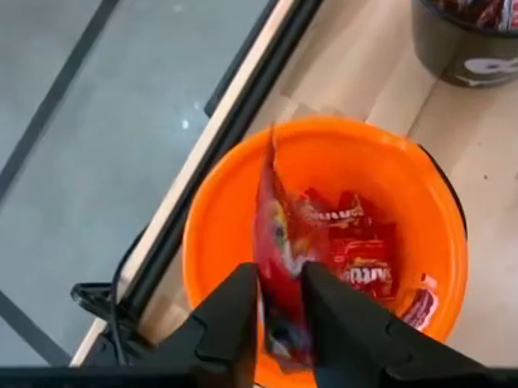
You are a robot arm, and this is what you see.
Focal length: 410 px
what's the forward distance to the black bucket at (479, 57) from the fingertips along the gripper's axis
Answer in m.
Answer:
Something like 0.213 meters.
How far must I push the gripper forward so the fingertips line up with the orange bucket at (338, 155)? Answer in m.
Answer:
That'd be 0.177 meters.
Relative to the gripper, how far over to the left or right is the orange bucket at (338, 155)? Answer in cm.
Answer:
Approximately 5.4 centimeters to the right.
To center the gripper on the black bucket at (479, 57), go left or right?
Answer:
Pretty sure it's right.
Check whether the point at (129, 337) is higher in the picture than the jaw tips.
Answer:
No.
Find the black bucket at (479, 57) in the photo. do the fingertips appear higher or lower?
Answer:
The fingertips are lower in the photo.
